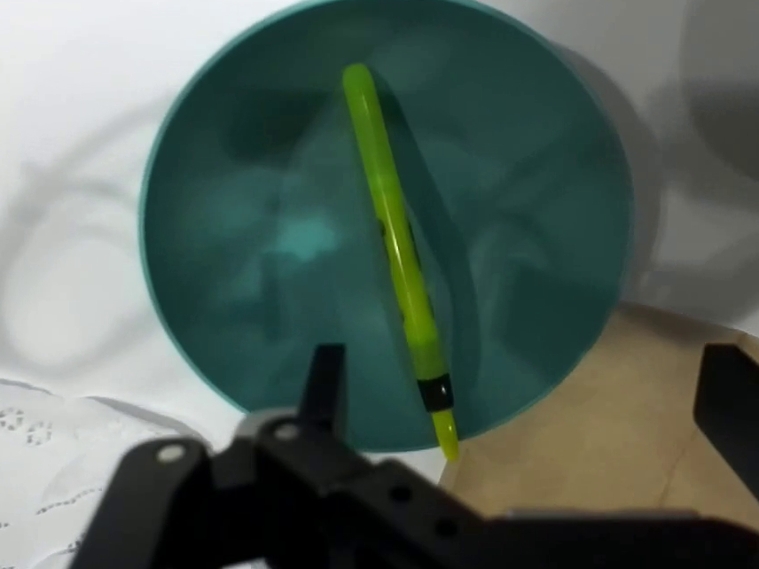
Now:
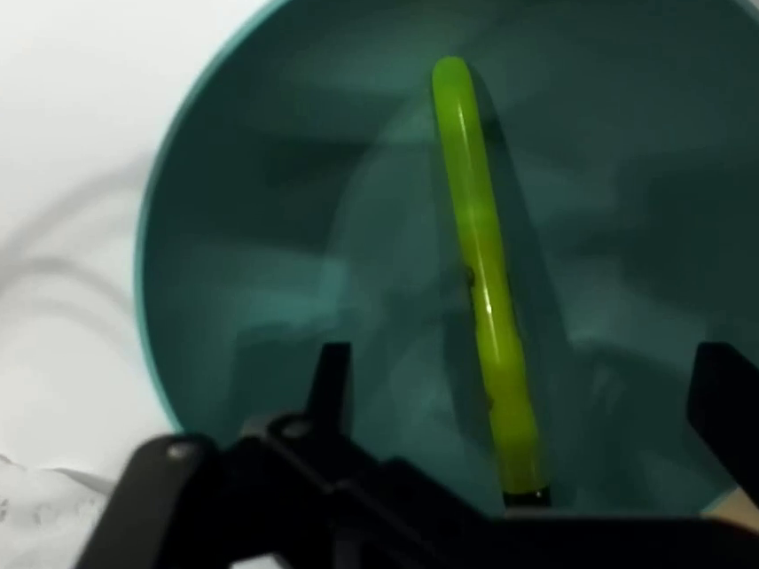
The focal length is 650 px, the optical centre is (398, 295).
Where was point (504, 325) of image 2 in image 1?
[409, 262]
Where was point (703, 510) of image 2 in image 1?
[560, 372]
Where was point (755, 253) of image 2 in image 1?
[580, 188]
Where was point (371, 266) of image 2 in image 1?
[315, 219]
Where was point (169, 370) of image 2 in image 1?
[176, 301]
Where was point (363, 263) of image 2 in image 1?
[309, 217]
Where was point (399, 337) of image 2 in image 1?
[342, 271]
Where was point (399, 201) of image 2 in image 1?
[331, 169]
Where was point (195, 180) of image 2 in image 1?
[181, 169]
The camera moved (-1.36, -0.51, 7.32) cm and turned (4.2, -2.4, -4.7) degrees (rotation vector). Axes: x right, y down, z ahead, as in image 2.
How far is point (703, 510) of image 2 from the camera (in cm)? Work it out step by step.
In image 1: (560, 372)
Lens distortion: small
Without the rotation = (560, 372) rotated by (-4.2, 2.4, 4.7) degrees = (582, 436)
Shift in x = 582 - 703 = -121 px
Pixels from centre = 582 - 398 = 184 px
Depth = (focal length * move right - pixels from centre * move ahead) / shift = (650 * (-1.36) - 184 * 7.32) / (-121) = (-884 - 1346.88) / (-121) = -2230.88 / (-121) = 18.4 cm
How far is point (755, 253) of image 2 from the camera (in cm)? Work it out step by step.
In image 1: (580, 188)
Lens distortion: small
Without the rotation = (580, 188) rotated by (-4.2, 2.4, 4.7) degrees = (614, 252)
Shift in x = 614 - 755 = -141 px
Pixels from centre = 614 - 398 = 216 px
Depth = (focal length * move right - pixels from centre * move ahead) / shift = (650 * (-1.36) - 216 * 7.32) / (-141) = (-884 - 1581.12) / (-141) = -2465.12 / (-141) = 17.5 cm
